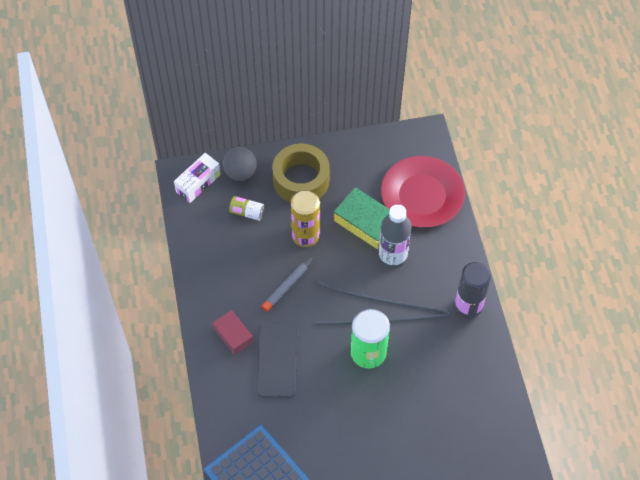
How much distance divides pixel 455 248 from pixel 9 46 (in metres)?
1.976

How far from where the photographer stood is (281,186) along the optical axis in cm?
233.8

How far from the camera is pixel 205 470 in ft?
6.854

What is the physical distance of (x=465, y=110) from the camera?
3618 millimetres

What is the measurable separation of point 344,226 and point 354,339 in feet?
0.976

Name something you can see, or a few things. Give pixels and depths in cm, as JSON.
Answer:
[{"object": "block", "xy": [233, 332], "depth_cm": 220.4}, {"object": "can", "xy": [369, 338], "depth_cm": 209.4}]

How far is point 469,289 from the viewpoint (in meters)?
2.146

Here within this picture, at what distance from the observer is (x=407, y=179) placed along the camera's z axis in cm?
239.3

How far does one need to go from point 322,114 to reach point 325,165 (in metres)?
0.630

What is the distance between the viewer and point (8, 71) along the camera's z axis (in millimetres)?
3686

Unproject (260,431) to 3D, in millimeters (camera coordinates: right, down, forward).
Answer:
(-106, 340, 2120)

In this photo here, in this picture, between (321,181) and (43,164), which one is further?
(321,181)

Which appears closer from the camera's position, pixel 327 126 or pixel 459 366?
pixel 459 366

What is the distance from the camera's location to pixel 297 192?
7.310 ft

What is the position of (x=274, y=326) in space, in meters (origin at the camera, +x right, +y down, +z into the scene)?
(-0.085, 0.162, 2.230)

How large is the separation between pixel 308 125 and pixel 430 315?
89.6cm

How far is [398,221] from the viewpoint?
216.6cm

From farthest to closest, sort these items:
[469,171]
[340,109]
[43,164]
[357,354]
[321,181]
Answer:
[469,171]
[340,109]
[321,181]
[357,354]
[43,164]
